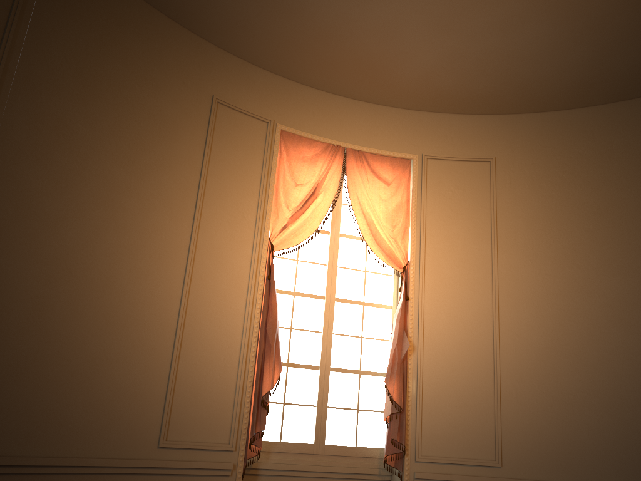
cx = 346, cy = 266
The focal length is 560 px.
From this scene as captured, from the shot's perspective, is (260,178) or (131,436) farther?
(260,178)

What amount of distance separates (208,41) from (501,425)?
4075 mm

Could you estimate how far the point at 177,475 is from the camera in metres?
3.86

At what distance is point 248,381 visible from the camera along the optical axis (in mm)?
4292

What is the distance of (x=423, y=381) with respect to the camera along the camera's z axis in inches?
186

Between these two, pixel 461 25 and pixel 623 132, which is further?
pixel 623 132

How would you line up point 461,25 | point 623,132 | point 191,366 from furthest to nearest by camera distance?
point 623,132 → point 461,25 → point 191,366

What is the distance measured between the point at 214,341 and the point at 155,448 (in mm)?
857

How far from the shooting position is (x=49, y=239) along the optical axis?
3.49 meters

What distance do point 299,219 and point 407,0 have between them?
1928mm

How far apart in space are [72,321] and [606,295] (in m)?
4.13

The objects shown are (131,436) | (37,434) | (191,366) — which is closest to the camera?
(37,434)

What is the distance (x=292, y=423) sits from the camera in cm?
458

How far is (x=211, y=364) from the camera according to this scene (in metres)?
4.17

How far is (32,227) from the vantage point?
3.40 meters

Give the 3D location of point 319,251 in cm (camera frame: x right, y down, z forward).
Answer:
(-24, -13, 507)

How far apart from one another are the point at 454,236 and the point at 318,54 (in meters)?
2.02

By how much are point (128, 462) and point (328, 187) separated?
2744 mm

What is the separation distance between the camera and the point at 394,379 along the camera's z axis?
462 cm

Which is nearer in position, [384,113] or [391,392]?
[391,392]

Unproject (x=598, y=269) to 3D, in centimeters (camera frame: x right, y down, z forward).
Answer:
(219, 3, 480)

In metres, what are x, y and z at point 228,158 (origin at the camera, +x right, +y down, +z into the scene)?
(-0.99, -0.90, 4.64)

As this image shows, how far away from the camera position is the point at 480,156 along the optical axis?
17.6 ft
